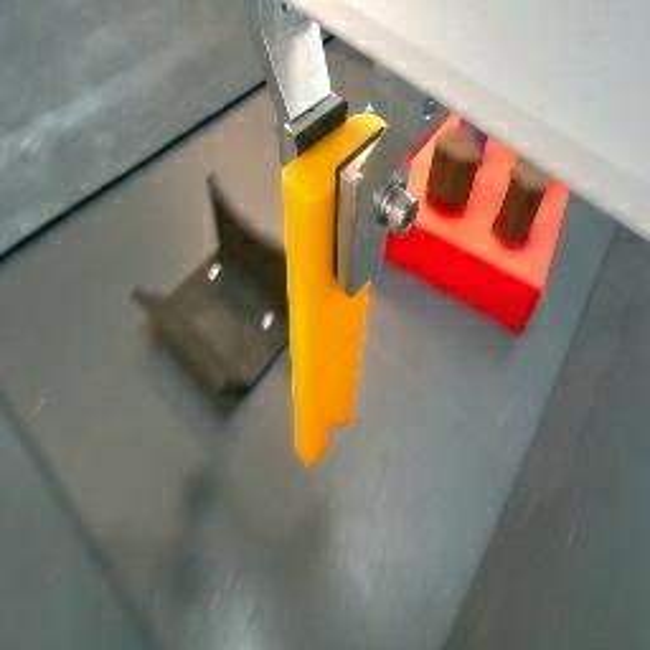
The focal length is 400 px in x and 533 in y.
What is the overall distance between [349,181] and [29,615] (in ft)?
0.856

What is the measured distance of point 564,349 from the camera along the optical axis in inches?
14.89

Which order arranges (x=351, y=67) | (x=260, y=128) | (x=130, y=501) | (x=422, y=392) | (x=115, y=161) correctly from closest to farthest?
(x=130, y=501) → (x=422, y=392) → (x=115, y=161) → (x=260, y=128) → (x=351, y=67)

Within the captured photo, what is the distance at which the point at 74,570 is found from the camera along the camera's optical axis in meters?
0.260

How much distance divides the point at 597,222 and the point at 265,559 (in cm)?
46.9

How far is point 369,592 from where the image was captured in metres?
0.276

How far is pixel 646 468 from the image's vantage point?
0.813 feet

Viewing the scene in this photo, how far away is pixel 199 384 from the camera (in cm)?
35.5

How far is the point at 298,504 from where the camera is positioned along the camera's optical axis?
0.305 m

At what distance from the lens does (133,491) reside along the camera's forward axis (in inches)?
12.12

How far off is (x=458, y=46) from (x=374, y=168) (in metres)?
0.045

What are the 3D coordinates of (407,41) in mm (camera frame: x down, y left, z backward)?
(-42, -18, -77)

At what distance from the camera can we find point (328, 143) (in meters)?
0.132

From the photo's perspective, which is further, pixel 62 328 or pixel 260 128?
pixel 260 128

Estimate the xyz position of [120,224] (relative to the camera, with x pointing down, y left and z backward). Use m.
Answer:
(-0.087, 0.228, -0.456)

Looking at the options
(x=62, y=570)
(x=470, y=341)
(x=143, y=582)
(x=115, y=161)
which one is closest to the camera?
(x=62, y=570)

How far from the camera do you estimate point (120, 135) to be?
493mm

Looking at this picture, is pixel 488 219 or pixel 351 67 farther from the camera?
pixel 351 67

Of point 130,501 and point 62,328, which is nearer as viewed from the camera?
point 130,501

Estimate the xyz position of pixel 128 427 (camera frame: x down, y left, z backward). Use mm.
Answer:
(65, 160, -334)

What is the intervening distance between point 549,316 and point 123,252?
1.487 ft

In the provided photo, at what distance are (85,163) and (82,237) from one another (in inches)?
2.98

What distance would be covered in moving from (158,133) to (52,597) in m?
0.423
